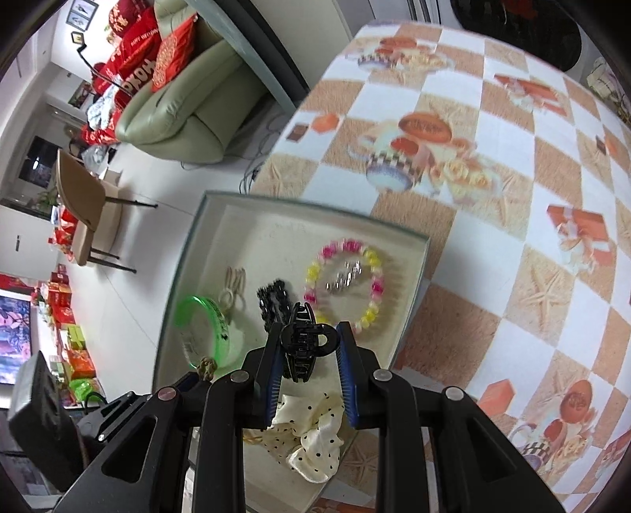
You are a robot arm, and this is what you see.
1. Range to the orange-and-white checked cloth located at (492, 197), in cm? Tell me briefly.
The z-distance from the camera to the orange-and-white checked cloth located at (492, 197) is 15 cm.
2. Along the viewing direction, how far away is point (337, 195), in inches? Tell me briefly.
The distance between the lens and point (337, 195) is 8 in.
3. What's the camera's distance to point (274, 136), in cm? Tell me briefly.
The depth of point (274, 136) is 99 cm.
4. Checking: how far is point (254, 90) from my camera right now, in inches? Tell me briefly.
The camera is separated from point (254, 90) by 32 in.
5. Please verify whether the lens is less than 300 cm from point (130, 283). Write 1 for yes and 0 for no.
1
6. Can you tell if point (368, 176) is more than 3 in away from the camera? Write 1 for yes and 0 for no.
1
